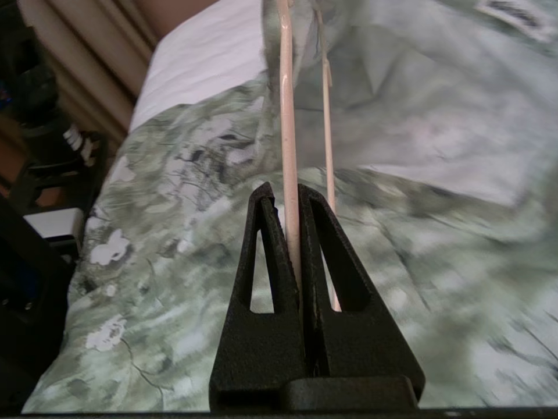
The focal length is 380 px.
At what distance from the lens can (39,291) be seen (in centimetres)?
42.6

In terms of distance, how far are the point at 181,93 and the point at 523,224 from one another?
20.75 inches

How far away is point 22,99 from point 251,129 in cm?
37.2

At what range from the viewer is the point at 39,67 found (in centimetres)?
52.3

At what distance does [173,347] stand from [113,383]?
0.06 meters

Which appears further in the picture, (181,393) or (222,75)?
(222,75)

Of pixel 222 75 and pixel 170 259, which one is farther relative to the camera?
pixel 222 75

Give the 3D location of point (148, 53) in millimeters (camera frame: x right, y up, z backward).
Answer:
(-477, 566, -1334)

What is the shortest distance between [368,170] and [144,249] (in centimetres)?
24.9

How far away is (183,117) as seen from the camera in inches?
19.62

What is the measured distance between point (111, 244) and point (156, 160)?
0.12 meters

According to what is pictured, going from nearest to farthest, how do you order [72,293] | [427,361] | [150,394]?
[427,361] < [150,394] < [72,293]

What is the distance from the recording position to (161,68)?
71.1cm

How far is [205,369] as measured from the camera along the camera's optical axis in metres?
0.28

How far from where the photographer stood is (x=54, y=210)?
546 mm

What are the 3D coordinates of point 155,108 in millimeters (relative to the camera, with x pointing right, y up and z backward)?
(-207, 168, -614)

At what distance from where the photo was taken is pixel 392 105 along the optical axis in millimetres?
354

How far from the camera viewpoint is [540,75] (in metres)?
0.30

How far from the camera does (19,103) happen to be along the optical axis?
0.53m

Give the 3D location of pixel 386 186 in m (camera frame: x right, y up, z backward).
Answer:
(0.084, 0.018, -0.300)

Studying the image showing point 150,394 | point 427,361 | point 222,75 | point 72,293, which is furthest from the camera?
point 222,75

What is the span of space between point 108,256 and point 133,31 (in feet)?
3.63

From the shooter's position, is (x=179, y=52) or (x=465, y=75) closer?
(x=465, y=75)
